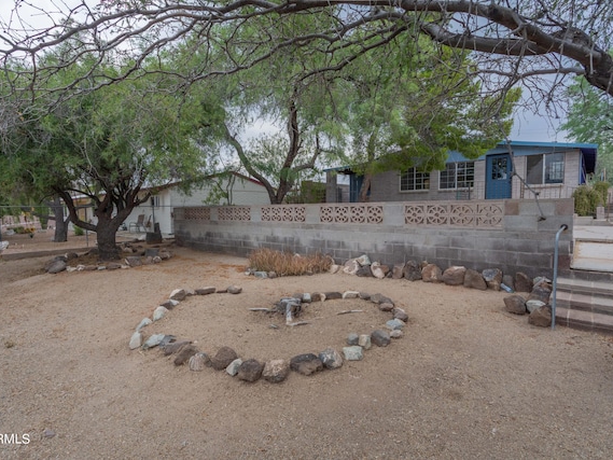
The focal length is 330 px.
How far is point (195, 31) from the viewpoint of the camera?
3.36 meters

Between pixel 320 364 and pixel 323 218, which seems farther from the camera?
pixel 323 218

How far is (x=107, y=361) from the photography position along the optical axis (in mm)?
3359

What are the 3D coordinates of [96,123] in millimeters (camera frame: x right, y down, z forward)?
(-4077, -2068, 6278)

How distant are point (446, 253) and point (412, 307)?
1.96m

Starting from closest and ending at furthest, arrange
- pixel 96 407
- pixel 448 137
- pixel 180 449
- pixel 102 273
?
pixel 180 449
pixel 96 407
pixel 102 273
pixel 448 137

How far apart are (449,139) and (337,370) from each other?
29.4 ft

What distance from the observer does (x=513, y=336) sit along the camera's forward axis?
3659mm

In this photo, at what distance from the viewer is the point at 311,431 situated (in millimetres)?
2240

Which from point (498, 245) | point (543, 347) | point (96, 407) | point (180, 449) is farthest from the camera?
point (498, 245)

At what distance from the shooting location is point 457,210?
19.8 feet

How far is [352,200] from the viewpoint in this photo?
17184 millimetres

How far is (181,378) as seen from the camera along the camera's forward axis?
292cm

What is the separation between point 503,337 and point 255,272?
4.91 metres

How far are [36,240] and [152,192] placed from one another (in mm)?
11764

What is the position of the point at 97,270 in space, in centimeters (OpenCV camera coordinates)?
(-526, 103, 814)

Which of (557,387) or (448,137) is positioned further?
(448,137)

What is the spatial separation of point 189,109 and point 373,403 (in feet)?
21.8

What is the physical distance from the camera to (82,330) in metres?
4.30

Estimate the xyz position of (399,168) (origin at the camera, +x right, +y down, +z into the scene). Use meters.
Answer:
(3.23, -2.14, 11.60)

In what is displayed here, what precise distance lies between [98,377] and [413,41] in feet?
14.8

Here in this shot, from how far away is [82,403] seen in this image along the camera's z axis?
2.65 metres

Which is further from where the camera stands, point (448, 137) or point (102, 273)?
point (448, 137)
